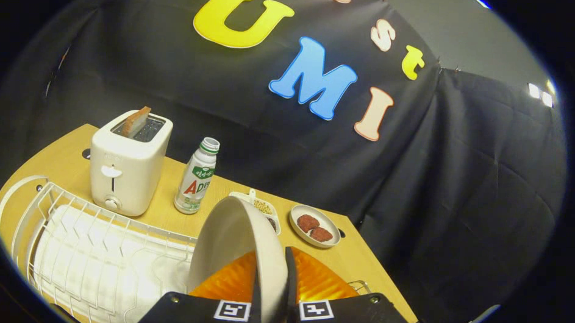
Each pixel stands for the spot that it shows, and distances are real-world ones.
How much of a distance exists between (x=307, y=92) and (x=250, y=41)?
1.034 ft

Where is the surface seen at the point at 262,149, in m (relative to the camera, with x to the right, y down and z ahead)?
(-0.098, -0.057, 0.785)

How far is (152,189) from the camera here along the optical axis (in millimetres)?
331

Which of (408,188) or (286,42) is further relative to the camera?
(408,188)

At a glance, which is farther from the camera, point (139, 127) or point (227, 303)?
point (139, 127)

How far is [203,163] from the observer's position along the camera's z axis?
1.144ft

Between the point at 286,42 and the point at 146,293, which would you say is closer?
the point at 146,293

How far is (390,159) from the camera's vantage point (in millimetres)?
1068

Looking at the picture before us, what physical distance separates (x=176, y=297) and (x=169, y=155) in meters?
0.716

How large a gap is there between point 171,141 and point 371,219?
43.89 inches

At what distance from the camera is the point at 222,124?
2.227 feet

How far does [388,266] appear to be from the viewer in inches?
33.60

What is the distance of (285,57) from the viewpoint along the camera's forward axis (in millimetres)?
644

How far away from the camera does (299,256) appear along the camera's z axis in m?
0.115

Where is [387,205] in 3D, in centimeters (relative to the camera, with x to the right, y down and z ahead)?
(57.9, 28.2, 102.1)

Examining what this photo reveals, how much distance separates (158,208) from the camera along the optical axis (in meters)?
0.351

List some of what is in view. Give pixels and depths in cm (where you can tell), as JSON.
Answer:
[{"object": "boxy white toaster", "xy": [128, 167], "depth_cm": 23.9}, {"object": "white wire dish rack", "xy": [96, 262]}, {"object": "white plastic bottle", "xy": [196, 178], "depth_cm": 35.3}, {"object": "white tray", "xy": [264, 209]}, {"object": "small dish", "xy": [314, 227], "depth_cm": 58.7}]

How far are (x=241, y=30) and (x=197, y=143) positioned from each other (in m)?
0.496
